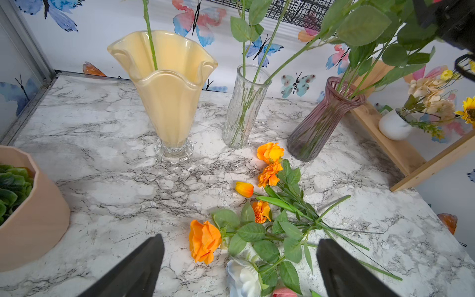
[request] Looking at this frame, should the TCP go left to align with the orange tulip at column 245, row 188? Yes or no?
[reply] No.
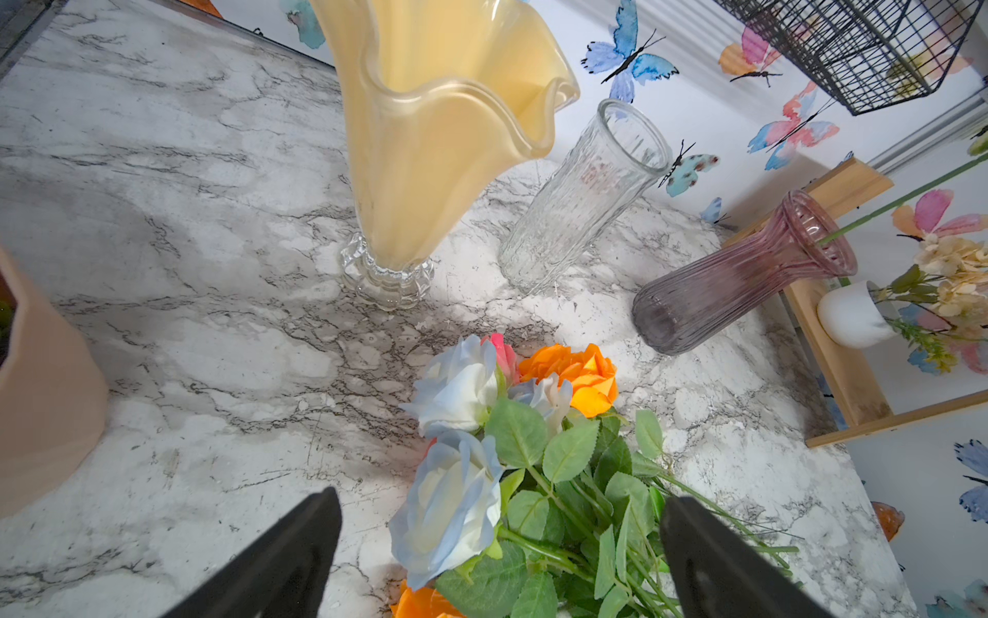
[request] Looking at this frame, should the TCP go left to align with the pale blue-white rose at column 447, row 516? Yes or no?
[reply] Yes.
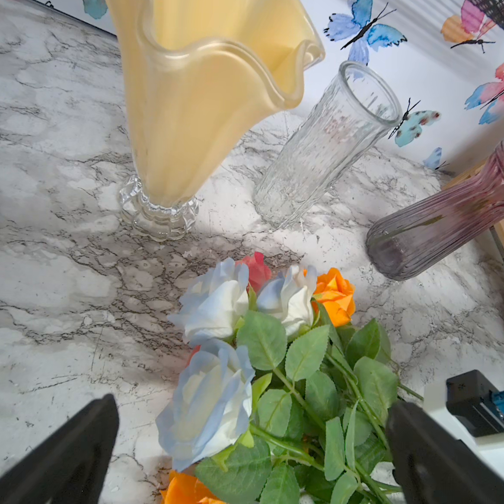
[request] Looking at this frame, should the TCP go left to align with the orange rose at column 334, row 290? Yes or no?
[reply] No.
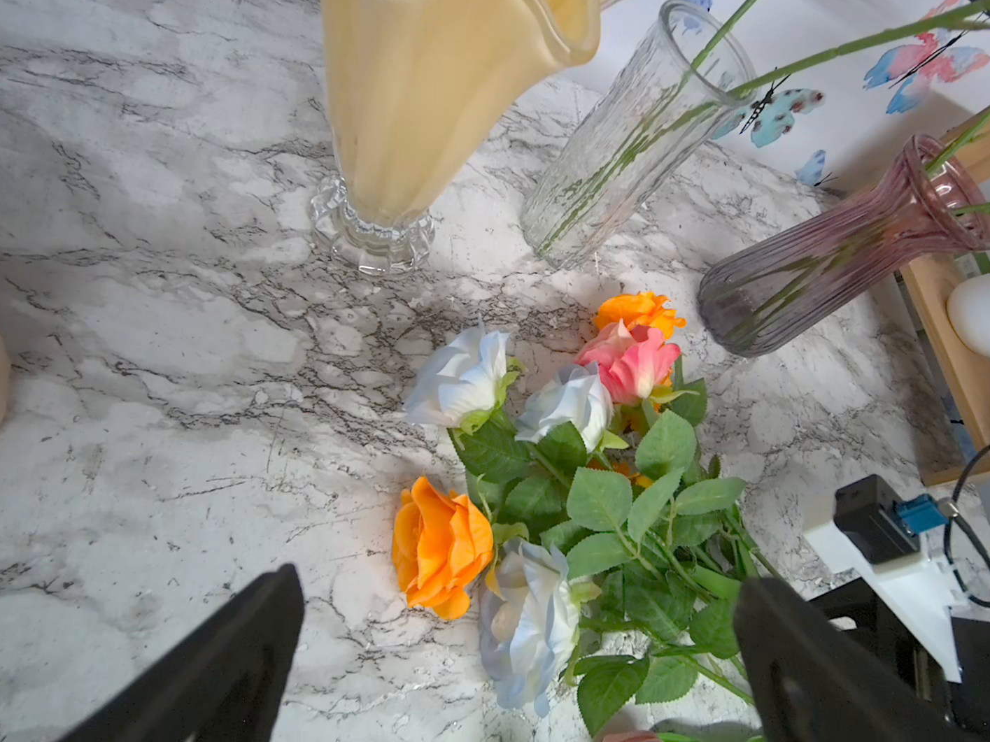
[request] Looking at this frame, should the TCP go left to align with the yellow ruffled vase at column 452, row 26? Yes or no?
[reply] Yes.
